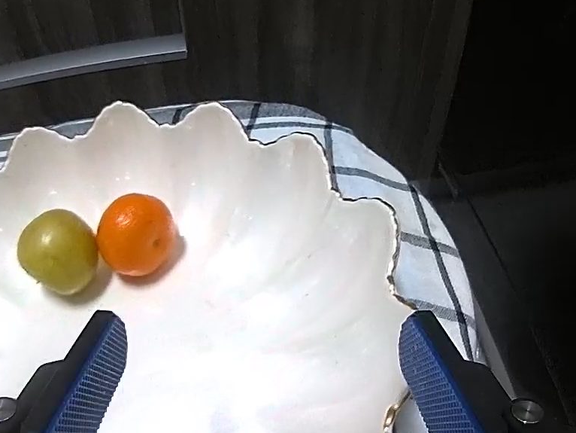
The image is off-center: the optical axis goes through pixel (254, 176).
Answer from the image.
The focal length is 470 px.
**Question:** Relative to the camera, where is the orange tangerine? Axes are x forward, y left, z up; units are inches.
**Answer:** (9.6, 2.7, -0.9)

